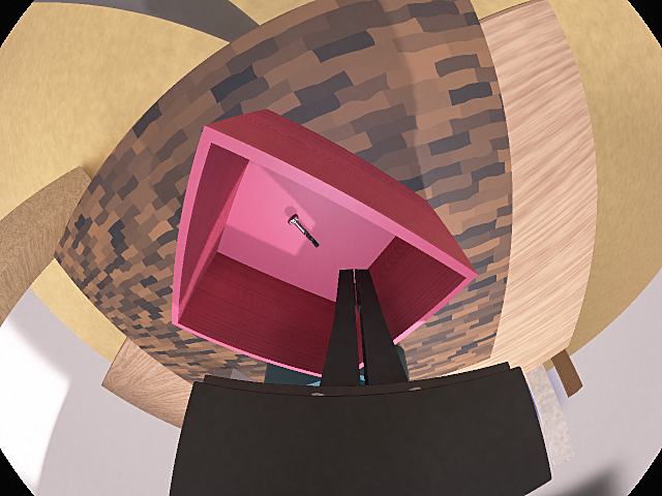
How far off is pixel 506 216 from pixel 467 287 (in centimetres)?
7.1

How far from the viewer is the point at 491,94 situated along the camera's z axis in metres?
0.096

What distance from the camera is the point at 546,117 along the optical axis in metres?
0.097

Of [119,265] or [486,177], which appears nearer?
[486,177]

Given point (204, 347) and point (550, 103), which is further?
point (204, 347)

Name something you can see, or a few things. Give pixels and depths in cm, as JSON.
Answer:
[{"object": "bin", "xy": [278, 266], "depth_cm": 16.6}, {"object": "bolt", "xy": [302, 229], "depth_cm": 14.2}]

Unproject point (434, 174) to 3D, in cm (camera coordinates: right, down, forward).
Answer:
(6.1, -4.3, 12.8)

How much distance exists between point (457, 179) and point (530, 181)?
0.211 ft

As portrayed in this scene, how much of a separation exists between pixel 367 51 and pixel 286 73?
42 mm

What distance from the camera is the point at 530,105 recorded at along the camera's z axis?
0.095 meters

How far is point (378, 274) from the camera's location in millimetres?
150

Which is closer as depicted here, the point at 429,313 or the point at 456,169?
the point at 429,313

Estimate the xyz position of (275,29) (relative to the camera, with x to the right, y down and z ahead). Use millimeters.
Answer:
(-27, -108, 82)

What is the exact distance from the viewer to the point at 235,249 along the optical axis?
0.517 feet

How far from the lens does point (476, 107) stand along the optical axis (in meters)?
0.102

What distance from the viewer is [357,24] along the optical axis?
8.1 cm

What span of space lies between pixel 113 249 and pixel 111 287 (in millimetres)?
75

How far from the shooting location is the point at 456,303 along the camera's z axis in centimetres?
19.4
